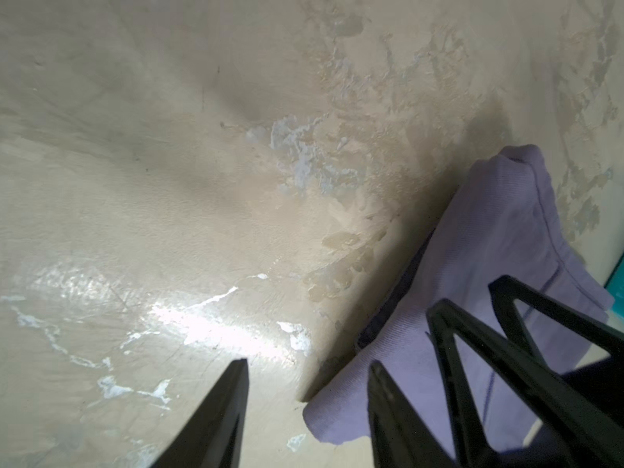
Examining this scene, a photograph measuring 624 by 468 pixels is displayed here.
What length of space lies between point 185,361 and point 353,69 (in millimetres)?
190

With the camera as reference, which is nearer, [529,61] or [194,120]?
[194,120]

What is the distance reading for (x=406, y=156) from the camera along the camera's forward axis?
18.0 centimetres

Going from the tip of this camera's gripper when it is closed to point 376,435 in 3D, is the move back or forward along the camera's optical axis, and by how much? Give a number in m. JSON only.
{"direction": "back", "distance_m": 0.019}

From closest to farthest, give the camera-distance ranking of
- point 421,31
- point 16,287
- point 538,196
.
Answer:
point 16,287 → point 421,31 → point 538,196

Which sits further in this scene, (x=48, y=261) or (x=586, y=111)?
(x=586, y=111)

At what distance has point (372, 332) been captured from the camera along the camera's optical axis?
210mm

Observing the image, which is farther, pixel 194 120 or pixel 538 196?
pixel 538 196

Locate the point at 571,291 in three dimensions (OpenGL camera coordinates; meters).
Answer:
(0.260, -0.054, -0.265)

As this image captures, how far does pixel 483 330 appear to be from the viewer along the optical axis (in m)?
0.123

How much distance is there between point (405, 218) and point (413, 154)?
1.69 inches

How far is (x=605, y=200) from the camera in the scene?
30.4 centimetres

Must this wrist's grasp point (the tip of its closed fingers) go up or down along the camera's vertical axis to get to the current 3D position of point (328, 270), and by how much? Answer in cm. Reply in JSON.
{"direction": "up", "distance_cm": 2.5}

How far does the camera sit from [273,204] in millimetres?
153

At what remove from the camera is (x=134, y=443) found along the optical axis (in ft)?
0.524

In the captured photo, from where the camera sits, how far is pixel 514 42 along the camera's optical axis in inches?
7.52

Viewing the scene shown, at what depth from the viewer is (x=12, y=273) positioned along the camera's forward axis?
11.6cm

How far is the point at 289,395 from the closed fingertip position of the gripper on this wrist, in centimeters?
12.1

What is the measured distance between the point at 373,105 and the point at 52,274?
0.188m

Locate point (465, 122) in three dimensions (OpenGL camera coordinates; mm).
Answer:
(114, 78, -193)

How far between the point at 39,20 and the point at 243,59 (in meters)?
0.077

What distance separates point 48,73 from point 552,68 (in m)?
0.331

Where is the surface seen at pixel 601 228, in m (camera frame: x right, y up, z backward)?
(0.350, 0.006, -0.318)

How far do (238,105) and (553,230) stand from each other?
26.2cm

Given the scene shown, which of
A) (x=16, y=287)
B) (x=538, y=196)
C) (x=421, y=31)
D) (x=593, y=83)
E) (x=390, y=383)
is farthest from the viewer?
(x=593, y=83)

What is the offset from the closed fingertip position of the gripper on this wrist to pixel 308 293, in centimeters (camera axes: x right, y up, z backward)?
(-0.2, 1.0, -8.3)

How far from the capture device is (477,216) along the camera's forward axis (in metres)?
0.173
